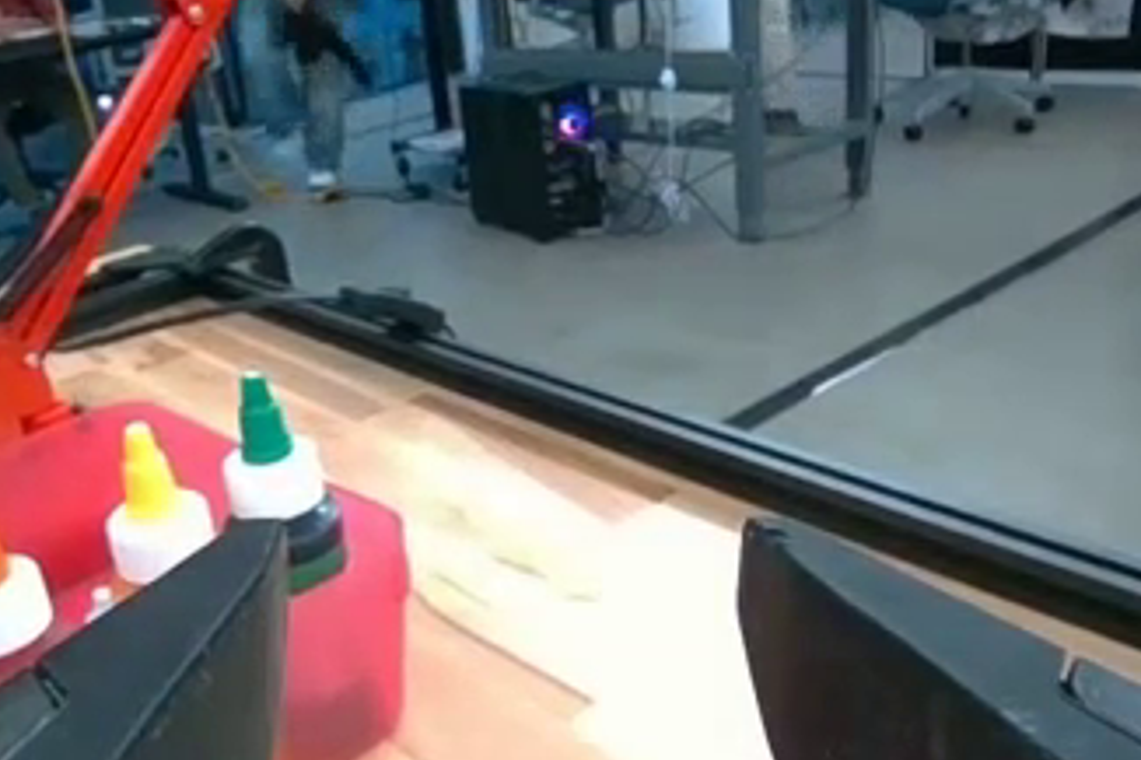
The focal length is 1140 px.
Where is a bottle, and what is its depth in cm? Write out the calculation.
Position in the image: (274, 474)
Endpoints: (242, 397), (314, 586)
Apparent size = √((314 - 242)² + (586 - 397)²) = 202 px
True size ≈ 5.7 cm
Distance = focal length × true size / apparent size = 1140 × 5.7 / 202 = 32.2 cm
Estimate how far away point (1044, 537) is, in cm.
39.2
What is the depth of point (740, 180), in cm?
320.2
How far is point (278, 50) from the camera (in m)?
3.985
